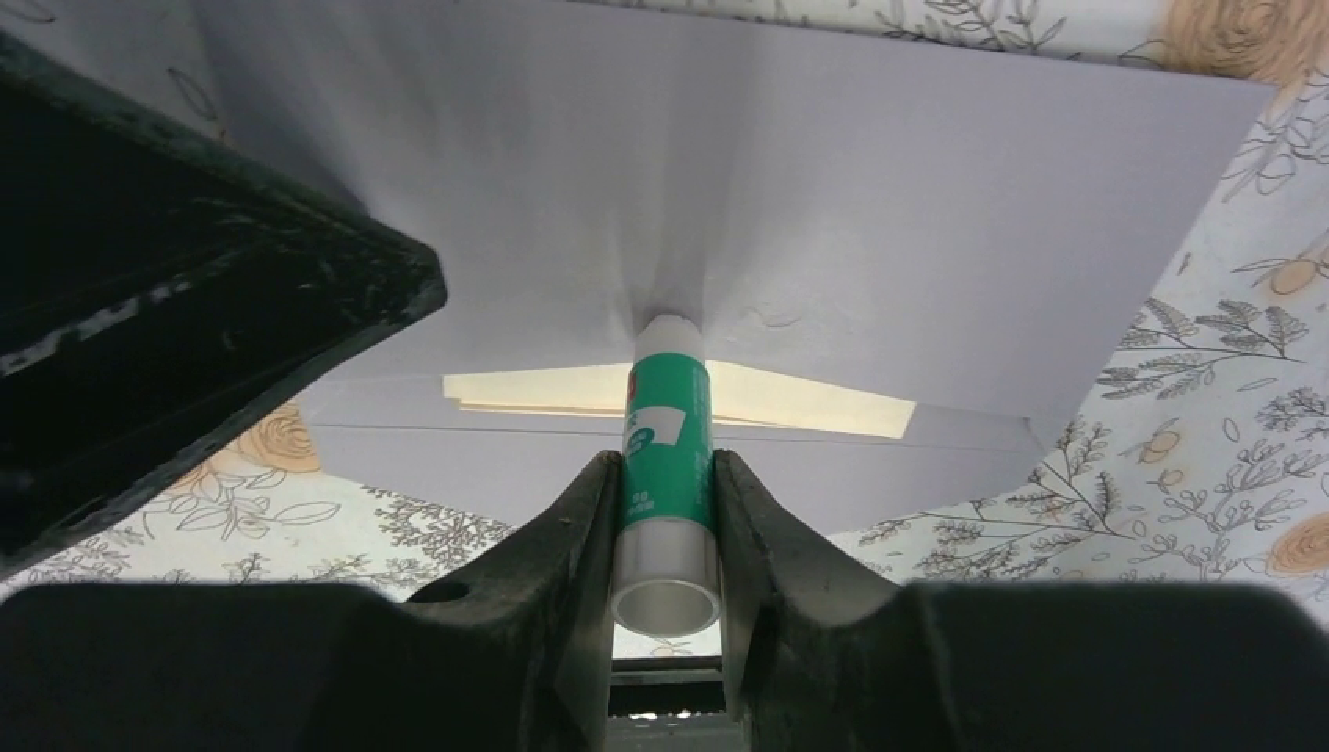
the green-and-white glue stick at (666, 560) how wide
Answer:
1.7 centimeters, roughly.
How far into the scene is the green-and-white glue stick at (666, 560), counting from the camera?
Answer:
Approximately 11.4 centimeters.
